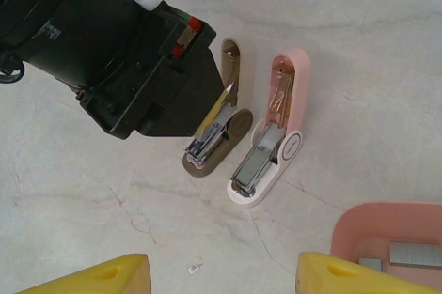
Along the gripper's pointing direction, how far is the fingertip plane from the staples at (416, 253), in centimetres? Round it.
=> 9 centimetres
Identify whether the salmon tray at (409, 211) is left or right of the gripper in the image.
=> right
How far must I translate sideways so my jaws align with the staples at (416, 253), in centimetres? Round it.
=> right by 11 centimetres
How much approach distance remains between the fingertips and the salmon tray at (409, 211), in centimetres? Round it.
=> 8 centimetres
